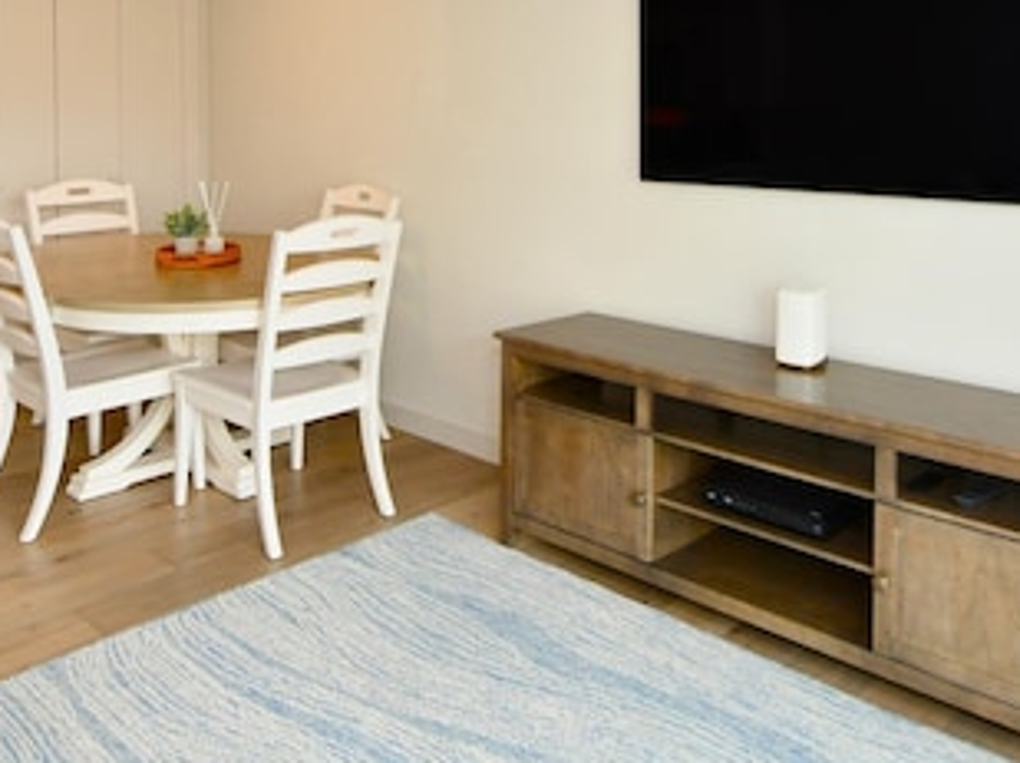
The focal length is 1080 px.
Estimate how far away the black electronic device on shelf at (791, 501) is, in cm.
266.8
